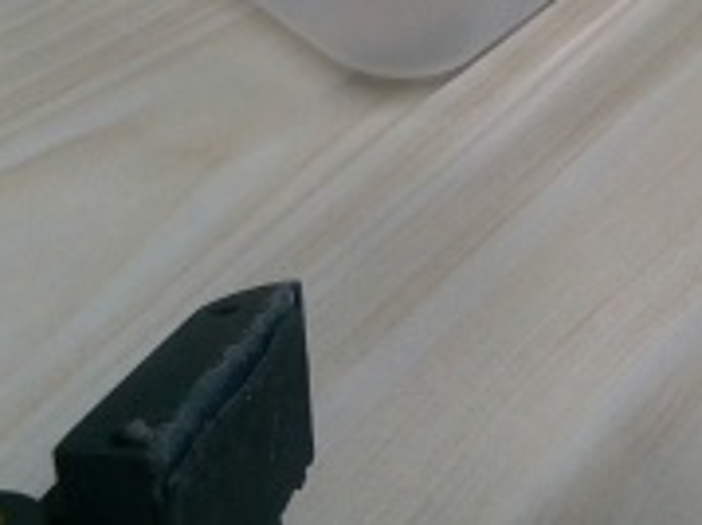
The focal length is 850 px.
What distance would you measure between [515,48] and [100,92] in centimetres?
8.8

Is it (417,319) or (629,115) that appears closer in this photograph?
(417,319)

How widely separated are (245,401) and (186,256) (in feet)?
0.293

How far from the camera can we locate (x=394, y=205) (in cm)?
16.9

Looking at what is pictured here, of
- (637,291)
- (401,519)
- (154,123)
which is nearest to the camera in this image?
(401,519)

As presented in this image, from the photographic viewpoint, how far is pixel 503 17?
0.594 feet

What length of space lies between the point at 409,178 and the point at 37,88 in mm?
75

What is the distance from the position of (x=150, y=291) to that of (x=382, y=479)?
53mm

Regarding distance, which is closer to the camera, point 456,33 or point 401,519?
point 401,519

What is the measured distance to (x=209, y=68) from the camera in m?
0.188

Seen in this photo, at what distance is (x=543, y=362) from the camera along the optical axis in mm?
150

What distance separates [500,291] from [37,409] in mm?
79

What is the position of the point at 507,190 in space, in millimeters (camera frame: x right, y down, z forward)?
(32, -15, 171)

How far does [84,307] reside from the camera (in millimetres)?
158

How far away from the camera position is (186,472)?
0.067 metres

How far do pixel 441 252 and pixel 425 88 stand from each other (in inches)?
1.67

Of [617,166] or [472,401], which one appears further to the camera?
[617,166]

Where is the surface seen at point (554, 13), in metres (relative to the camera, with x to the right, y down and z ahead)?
(0.049, -0.060, 0.199)

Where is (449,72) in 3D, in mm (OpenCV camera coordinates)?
(22, -42, 188)

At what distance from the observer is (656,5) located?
201 mm

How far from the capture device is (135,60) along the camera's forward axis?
18.9 cm

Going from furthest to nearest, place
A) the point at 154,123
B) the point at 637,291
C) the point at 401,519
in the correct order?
the point at 154,123
the point at 637,291
the point at 401,519

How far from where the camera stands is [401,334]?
154 millimetres
